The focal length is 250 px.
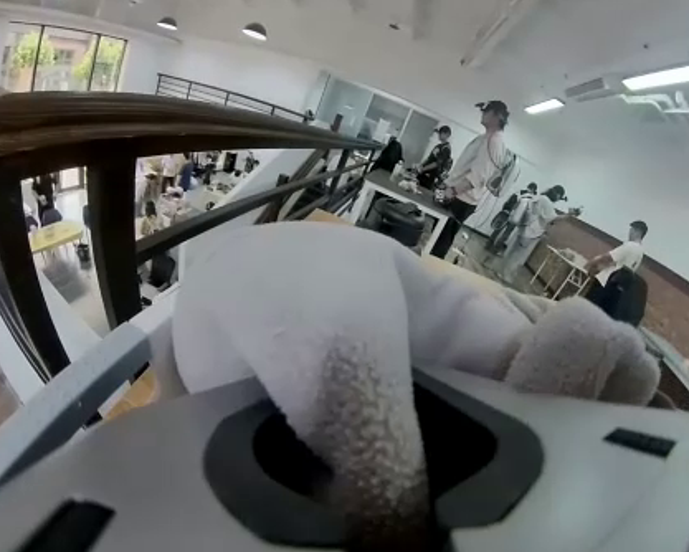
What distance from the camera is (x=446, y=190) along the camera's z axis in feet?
6.503

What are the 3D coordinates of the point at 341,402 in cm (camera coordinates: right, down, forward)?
(-0.2, 4.2, 7.9)

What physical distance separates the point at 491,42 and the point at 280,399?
4661 mm

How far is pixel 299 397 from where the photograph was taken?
0.081 meters

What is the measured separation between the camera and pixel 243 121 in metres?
0.418

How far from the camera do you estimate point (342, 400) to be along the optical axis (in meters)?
0.079

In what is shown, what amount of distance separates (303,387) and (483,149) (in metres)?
2.268

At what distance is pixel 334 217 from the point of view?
826mm

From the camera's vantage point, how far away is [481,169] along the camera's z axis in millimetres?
1771

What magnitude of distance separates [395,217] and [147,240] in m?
0.417

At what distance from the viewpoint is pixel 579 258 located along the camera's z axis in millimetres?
3004

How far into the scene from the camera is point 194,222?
1.528ft

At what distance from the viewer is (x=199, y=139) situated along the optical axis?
0.334m

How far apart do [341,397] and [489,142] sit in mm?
2264

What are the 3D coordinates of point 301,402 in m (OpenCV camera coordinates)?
(-0.015, 0.043, 0.081)

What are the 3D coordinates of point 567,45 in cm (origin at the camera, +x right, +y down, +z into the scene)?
(290.9, -296.4, 168.1)
